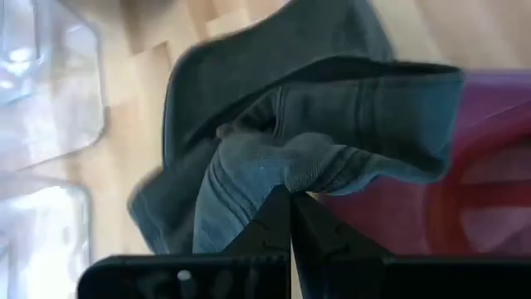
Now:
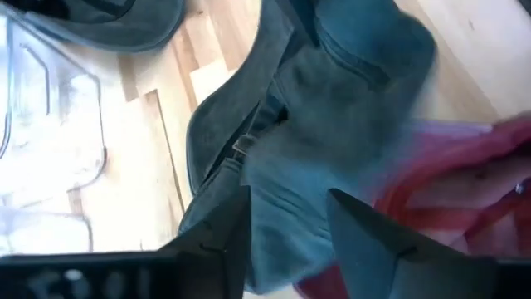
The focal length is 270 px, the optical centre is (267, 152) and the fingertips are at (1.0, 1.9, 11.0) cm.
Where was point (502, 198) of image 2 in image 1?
out of view
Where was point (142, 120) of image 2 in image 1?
[149, 74]
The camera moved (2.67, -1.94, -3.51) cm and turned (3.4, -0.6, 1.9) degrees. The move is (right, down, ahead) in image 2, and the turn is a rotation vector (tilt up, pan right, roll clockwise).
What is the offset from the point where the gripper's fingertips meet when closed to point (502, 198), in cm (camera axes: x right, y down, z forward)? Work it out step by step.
In image 1: out of view, so can't triangulate
Depth ≈ 17.5 cm
Right of the camera ≈ 15.5 cm
Down from the camera ≈ 3.1 cm
Offset = (right, down, depth) - fingertips = (15.5, 3.1, 17.5) - (1.0, 1.9, 11.0) = (14.5, 1.2, 6.5) cm
Between the fingers? no
